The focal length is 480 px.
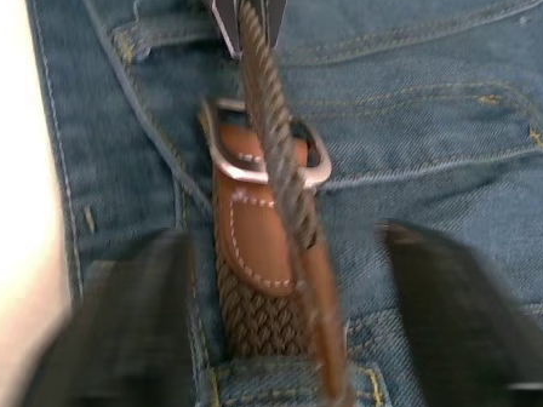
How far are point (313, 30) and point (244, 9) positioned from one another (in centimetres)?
8.1

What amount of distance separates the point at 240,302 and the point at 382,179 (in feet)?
0.25

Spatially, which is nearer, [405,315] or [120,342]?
[120,342]

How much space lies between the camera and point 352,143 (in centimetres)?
17.7

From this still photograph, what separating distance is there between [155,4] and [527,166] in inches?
6.40

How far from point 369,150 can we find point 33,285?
121mm

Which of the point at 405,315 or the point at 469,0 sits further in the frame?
the point at 469,0

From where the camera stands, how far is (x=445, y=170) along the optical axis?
18.3cm

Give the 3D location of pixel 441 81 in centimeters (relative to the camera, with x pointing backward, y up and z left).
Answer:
(-20.3, 5.2, -7.2)

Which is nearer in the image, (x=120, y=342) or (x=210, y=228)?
(x=120, y=342)

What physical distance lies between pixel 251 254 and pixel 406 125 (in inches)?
3.77

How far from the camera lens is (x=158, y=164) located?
15.0cm

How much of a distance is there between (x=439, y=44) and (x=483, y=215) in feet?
0.30

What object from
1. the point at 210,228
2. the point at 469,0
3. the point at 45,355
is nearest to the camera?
the point at 45,355

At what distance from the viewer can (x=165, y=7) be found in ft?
0.57

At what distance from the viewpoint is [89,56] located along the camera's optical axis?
6.53 inches

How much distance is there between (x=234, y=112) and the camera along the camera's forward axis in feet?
0.51

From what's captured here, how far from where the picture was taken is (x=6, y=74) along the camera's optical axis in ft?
0.55

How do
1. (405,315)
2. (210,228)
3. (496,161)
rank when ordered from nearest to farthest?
(405,315) → (210,228) → (496,161)

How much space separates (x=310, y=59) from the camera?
0.643 feet

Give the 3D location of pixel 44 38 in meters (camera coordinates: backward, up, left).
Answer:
(-0.169, 0.061, 0.083)

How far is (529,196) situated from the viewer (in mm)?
185

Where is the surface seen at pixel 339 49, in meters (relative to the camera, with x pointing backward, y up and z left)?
(-0.206, 0.067, -0.030)
